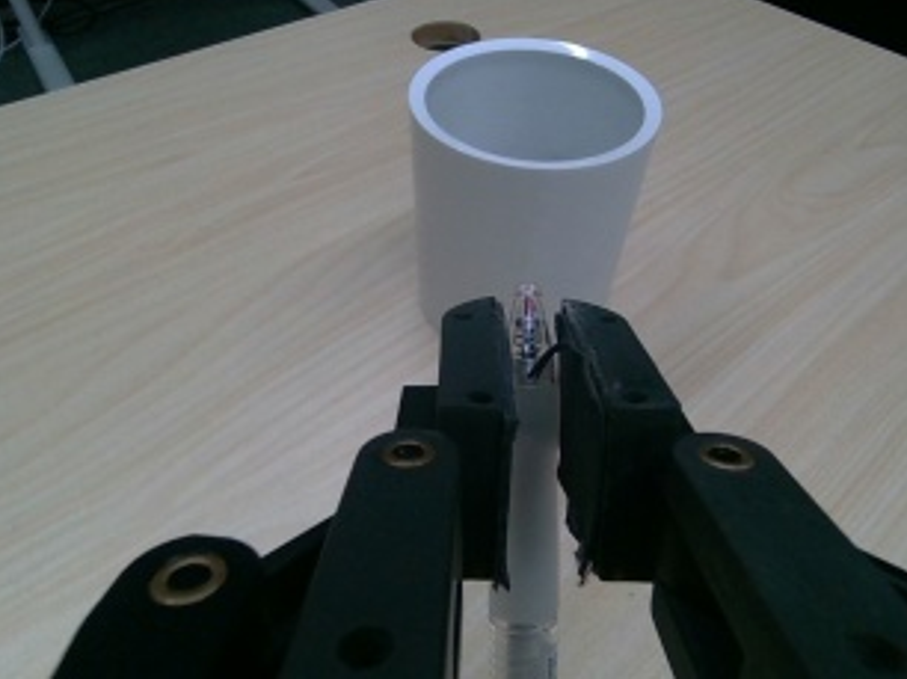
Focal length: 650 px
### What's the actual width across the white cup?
0.077 meters.

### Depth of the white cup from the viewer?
0.262 meters.

